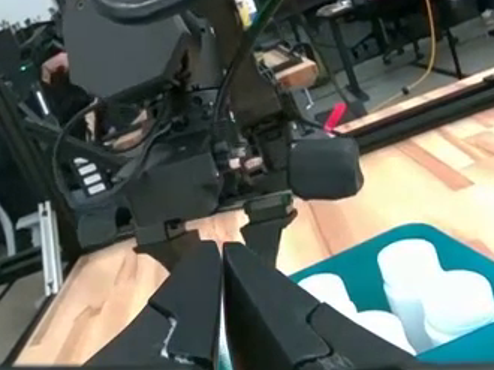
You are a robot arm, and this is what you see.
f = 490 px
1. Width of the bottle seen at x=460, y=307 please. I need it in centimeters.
3.7 cm
